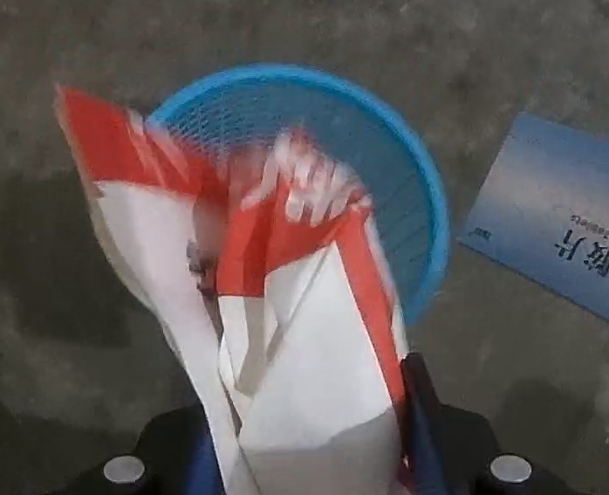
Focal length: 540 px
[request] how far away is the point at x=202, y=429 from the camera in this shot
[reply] About 9 cm from the camera.
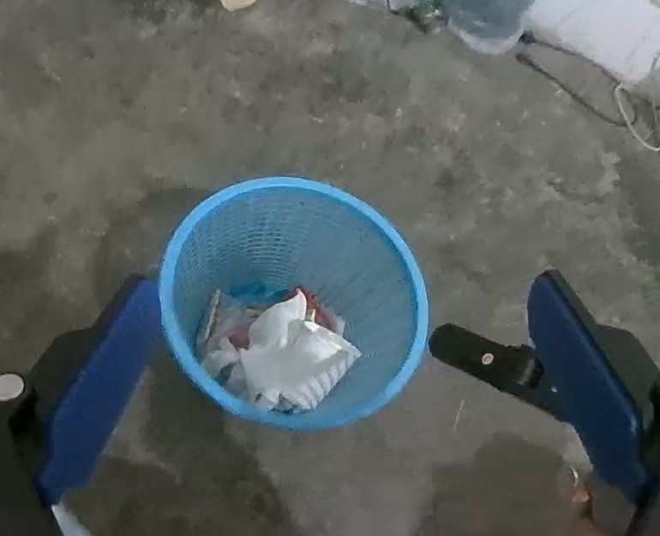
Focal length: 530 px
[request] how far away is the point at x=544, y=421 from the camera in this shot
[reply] About 73 cm from the camera.
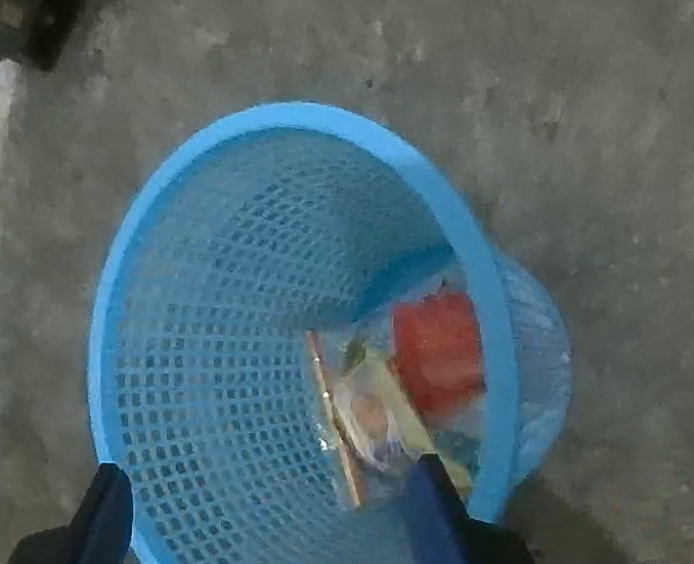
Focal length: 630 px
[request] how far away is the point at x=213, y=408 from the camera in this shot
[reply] About 38 cm from the camera.
